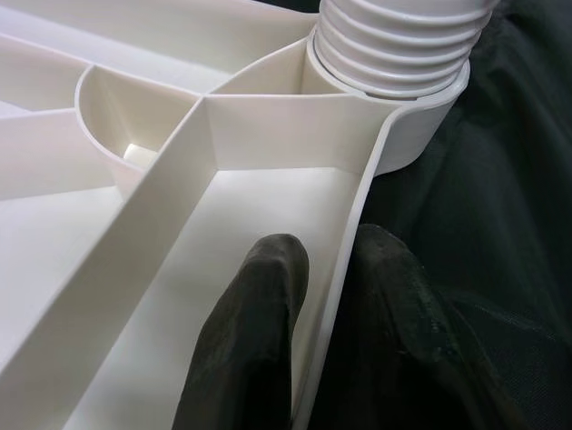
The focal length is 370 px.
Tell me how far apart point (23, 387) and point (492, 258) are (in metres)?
0.142

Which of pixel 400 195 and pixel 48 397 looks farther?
pixel 400 195

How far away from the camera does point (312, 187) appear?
15.2 cm

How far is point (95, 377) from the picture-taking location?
0.111m

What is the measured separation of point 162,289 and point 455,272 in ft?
0.336

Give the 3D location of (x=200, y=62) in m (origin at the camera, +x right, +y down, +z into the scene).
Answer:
(-0.046, -0.082, 0.200)

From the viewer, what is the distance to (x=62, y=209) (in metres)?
0.148

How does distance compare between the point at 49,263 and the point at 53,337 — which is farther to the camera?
the point at 49,263

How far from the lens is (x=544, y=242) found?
0.450ft

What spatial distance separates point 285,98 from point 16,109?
0.125 meters

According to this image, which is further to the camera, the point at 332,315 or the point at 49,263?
the point at 49,263

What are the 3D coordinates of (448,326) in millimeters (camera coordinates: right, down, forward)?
(27, 18, 60)

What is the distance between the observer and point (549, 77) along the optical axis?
191mm

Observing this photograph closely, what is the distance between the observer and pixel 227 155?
15.3 centimetres

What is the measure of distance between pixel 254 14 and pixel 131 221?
0.119 meters

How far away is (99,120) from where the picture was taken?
0.138 meters

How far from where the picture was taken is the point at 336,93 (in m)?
0.133

